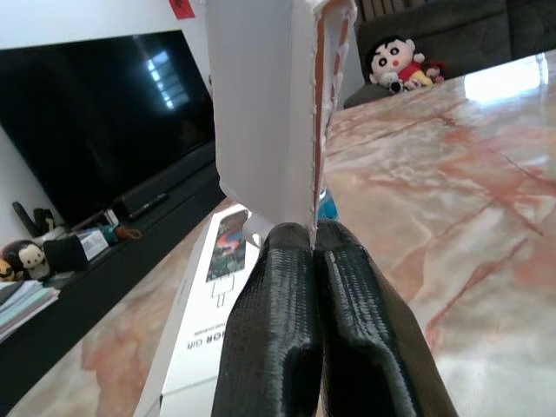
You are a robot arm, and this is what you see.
the spot at column 482, row 399-the spot at column 164, row 287 closer to camera	The spot at column 482, row 399
depth of the spot at column 175, row 302	0.337 m
additional distance the spot at column 102, row 340 beyond the spot at column 495, row 369	0.167 m
